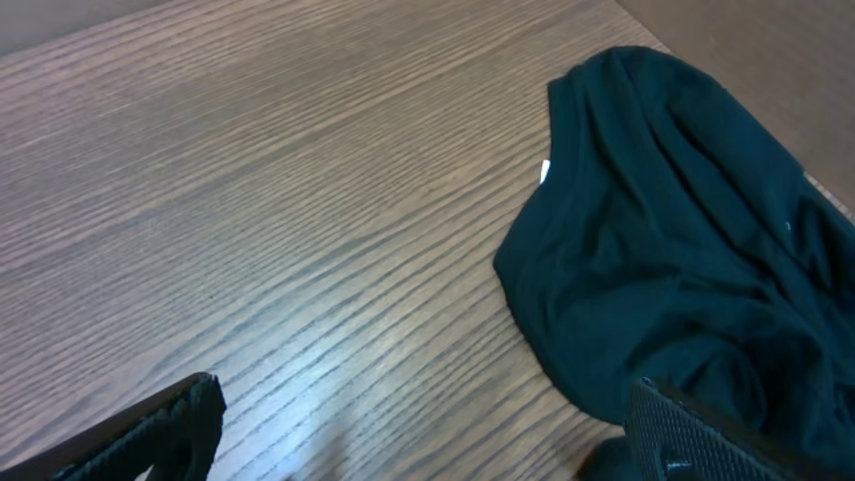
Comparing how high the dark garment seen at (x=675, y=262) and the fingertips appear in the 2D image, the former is higher.
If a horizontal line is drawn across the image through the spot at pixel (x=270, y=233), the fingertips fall below it.
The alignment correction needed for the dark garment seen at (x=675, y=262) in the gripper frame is 15.8 centimetres to the right and 5.6 centimetres down.
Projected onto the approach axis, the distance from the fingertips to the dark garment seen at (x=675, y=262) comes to 17.2 centimetres.
